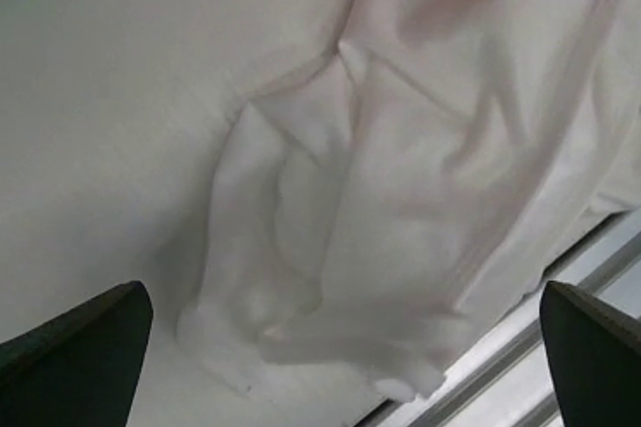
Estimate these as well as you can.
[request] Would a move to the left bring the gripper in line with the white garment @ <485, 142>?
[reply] Nope
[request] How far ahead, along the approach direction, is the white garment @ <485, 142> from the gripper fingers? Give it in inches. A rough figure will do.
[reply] 3 in
